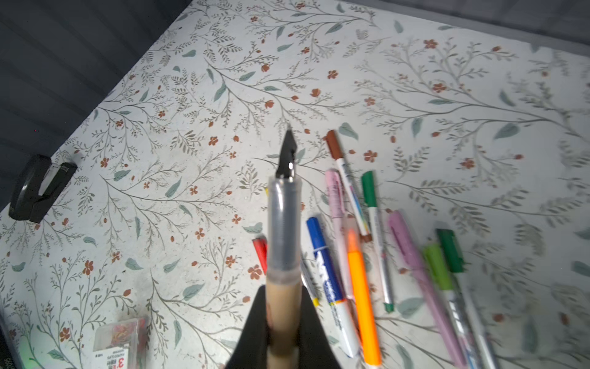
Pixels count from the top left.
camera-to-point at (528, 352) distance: 183mm.
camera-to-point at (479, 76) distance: 274mm.
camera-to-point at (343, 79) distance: 318mm.
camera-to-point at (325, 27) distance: 361mm.
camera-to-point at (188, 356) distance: 237mm.
